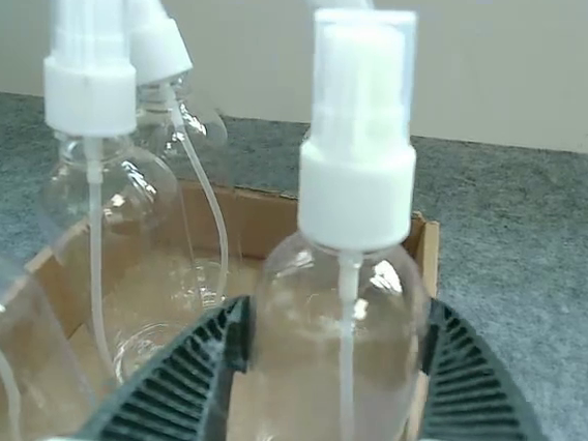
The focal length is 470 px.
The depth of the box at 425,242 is 189 mm.
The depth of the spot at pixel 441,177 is 307 mm.
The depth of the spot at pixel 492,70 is 317 mm.
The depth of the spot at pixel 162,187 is 146 mm.
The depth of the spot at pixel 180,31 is 361 mm.
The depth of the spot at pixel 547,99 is 318 mm.
